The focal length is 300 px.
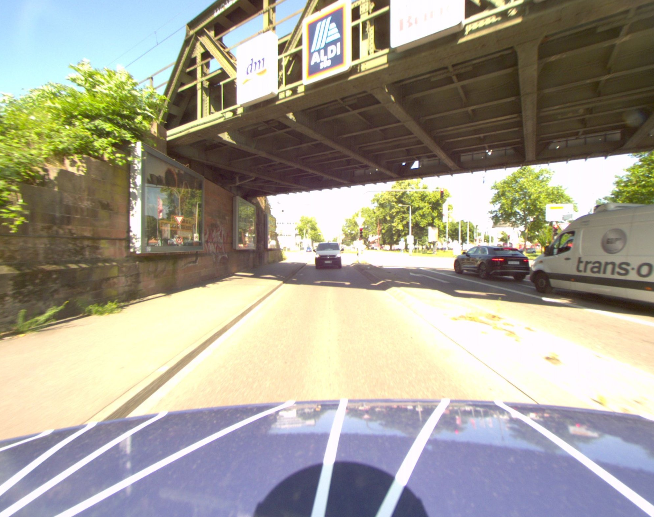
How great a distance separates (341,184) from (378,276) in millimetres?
5515

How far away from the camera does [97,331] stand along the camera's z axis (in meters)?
5.71

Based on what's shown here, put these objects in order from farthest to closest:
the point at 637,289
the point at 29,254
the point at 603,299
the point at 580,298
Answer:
the point at 580,298
the point at 603,299
the point at 637,289
the point at 29,254

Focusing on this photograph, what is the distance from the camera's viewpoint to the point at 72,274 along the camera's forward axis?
6181 mm

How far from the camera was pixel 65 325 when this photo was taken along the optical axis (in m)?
6.02

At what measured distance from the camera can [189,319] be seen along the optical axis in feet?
21.8

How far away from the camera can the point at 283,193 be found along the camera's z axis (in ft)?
65.1

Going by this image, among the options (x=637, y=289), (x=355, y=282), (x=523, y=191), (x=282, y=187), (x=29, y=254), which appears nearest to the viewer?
(x=29, y=254)

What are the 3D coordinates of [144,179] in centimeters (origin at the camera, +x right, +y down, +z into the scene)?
(-468, -205, 802)

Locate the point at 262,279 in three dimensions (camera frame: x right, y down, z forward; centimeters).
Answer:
(-302, 98, 1463)

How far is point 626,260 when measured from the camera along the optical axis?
6.92m

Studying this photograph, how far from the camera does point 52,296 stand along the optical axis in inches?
226

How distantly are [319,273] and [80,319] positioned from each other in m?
13.2

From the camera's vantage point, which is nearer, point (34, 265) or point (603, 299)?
point (34, 265)

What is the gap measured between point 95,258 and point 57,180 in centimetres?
175

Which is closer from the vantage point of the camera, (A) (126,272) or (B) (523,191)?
(A) (126,272)

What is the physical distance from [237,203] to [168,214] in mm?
6853

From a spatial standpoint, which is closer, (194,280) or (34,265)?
(34,265)

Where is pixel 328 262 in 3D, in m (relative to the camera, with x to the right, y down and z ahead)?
(0.19, 0.22, 20.78)

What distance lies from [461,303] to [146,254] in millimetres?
8663

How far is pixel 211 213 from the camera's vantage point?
43.5ft

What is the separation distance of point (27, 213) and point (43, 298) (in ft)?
4.83

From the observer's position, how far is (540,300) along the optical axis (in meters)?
9.19
